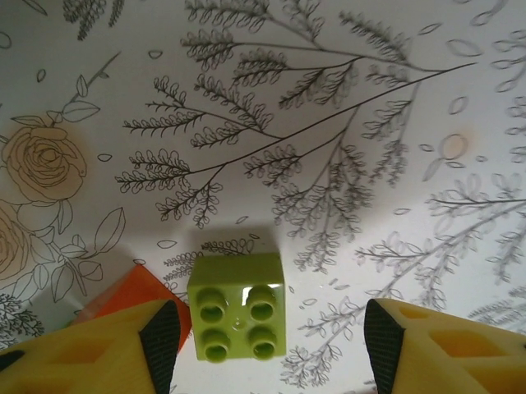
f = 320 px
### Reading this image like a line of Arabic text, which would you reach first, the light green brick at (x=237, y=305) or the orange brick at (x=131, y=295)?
the light green brick

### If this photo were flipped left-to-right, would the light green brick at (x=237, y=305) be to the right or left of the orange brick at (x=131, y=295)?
left

